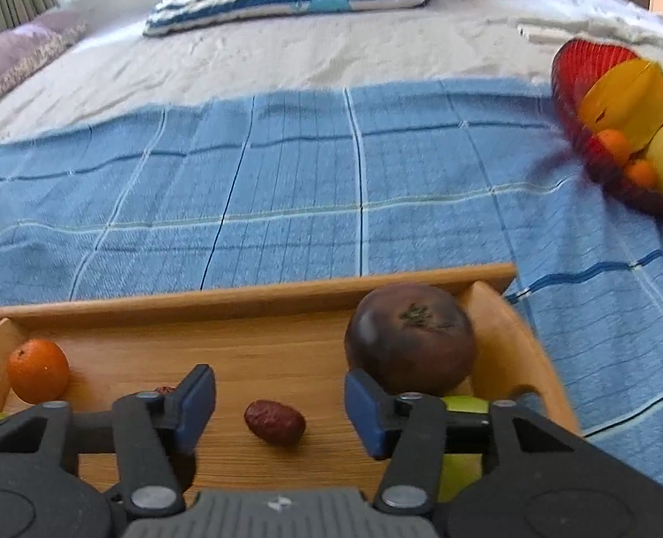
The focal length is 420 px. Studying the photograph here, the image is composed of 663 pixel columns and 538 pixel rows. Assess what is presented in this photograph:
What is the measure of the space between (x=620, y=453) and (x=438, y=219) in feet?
0.687

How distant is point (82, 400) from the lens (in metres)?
0.220

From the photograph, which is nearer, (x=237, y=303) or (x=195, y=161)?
(x=237, y=303)

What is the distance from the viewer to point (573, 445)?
0.069 m

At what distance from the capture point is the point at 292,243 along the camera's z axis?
31.0 cm

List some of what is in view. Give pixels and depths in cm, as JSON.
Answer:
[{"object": "dark purple-brown round fruit", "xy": [410, 338], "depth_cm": 19.0}, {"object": "bed", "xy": [343, 48], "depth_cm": 61.9}, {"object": "red bowl", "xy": [580, 72], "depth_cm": 34.7}, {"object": "yellow starfruit", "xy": [625, 99], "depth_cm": 31.0}, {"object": "wrinkled red date", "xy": [275, 422], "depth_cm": 19.3}]

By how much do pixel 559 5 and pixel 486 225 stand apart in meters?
0.962

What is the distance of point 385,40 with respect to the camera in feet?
2.099

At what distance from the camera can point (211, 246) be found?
31.5 centimetres

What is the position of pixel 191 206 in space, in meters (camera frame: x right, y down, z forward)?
(-0.118, -0.053, 0.348)

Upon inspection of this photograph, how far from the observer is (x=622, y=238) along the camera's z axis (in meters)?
0.284

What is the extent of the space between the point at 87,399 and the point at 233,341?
0.325 ft

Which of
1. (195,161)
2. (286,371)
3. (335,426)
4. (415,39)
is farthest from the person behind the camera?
(415,39)

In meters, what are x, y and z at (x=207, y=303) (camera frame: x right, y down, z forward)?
(-0.074, 0.021, 0.250)

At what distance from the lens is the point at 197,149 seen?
40.8cm

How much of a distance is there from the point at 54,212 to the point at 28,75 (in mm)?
953

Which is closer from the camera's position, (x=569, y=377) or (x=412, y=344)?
(x=412, y=344)

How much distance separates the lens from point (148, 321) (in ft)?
0.836
